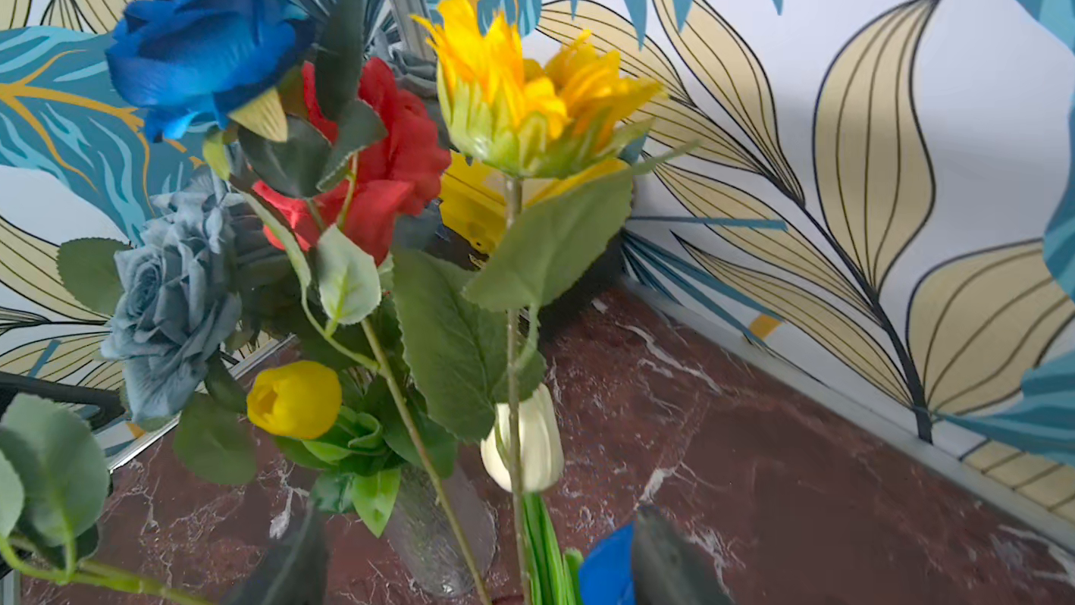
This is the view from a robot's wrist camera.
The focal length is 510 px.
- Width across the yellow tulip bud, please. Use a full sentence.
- In reality, the yellow tulip bud is 4.1 cm wide.
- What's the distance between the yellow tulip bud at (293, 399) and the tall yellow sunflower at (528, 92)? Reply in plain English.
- Straight-line distance, the yellow tulip bud to the tall yellow sunflower: 16.0 cm.
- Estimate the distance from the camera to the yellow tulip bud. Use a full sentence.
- From where the picture was taken, the yellow tulip bud is about 22.2 cm away.
